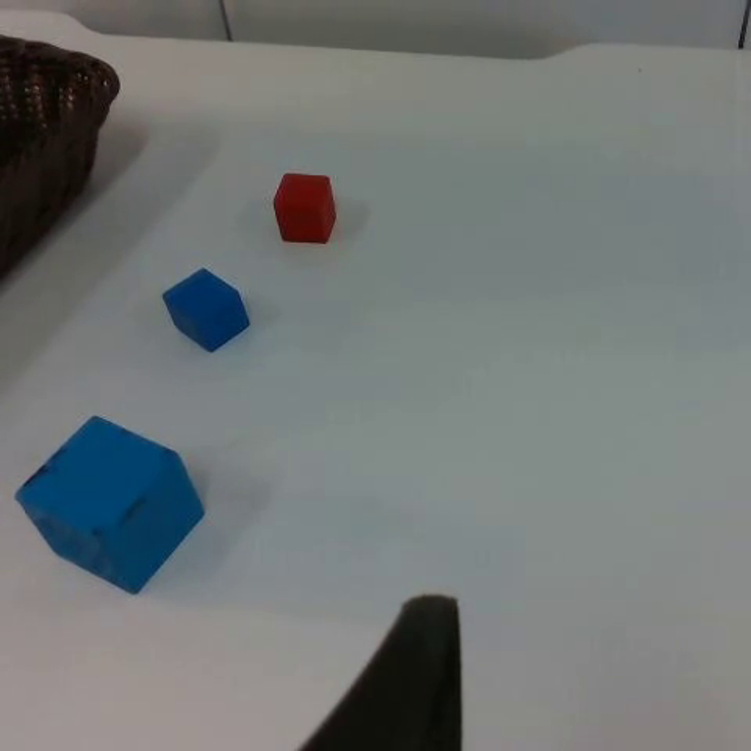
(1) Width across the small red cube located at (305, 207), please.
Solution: 3.7 cm.
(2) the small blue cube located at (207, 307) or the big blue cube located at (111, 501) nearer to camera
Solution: The big blue cube.
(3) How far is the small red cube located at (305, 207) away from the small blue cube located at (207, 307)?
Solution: 9.4 cm.
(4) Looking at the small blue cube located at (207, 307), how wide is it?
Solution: 4.0 cm.
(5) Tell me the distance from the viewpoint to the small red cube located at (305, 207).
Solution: 57.0 cm.
